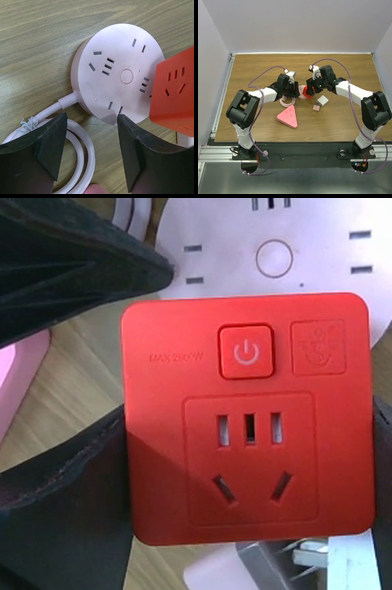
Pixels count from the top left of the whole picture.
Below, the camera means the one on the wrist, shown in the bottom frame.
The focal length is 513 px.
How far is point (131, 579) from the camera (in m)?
0.256
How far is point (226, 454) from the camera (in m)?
0.120
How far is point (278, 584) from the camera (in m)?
0.207
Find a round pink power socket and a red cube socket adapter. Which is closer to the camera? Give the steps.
Round pink power socket: pixel (296, 224), depth ~ 19.0 cm
Red cube socket adapter: pixel (243, 404), depth ~ 12.0 cm
Compare the depths: 12.0 < 19.0
Closer to the camera: red cube socket adapter
